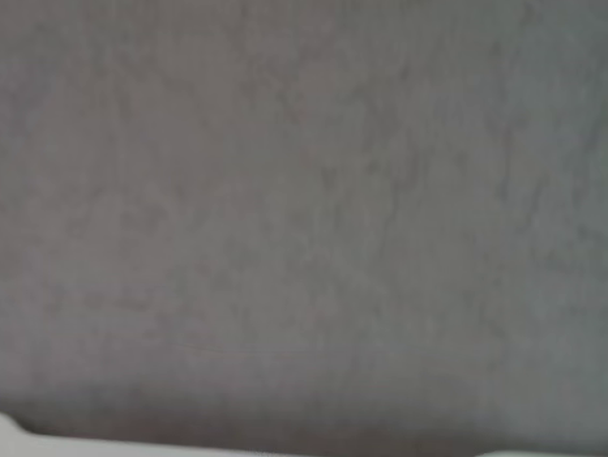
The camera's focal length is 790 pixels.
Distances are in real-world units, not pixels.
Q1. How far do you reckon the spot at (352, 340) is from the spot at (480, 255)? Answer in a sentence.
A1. Between the spot at (352, 340) and the spot at (480, 255), the distance is 109 mm.

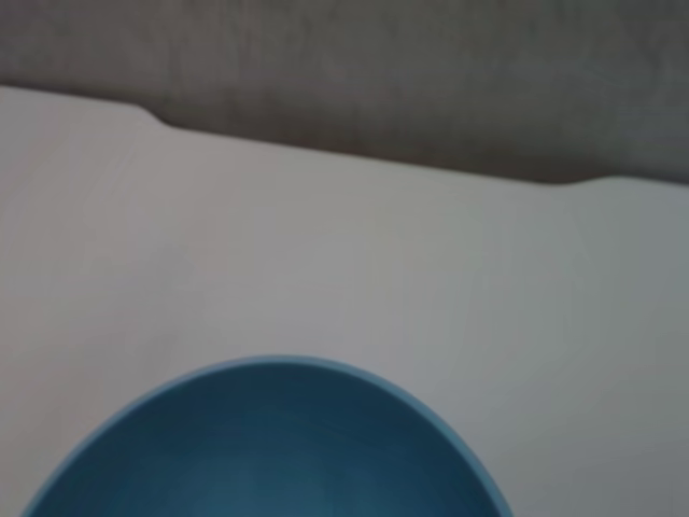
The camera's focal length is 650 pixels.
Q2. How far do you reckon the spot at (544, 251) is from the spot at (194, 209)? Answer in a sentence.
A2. Between the spot at (544, 251) and the spot at (194, 209), the distance is 248 mm.

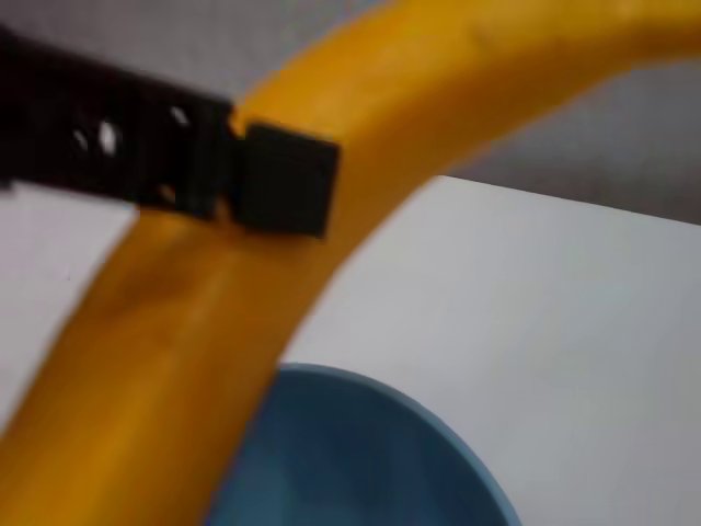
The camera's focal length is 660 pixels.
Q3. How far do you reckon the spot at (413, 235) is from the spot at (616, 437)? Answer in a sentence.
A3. Between the spot at (413, 235) and the spot at (616, 437), the distance is 211 mm.

